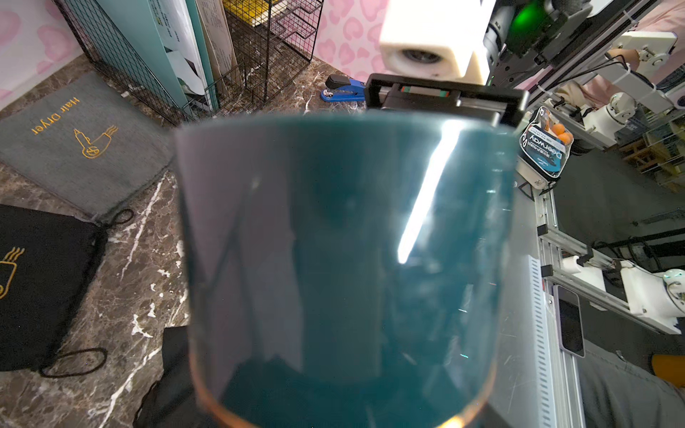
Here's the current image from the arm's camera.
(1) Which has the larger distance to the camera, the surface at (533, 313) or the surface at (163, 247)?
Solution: the surface at (533, 313)
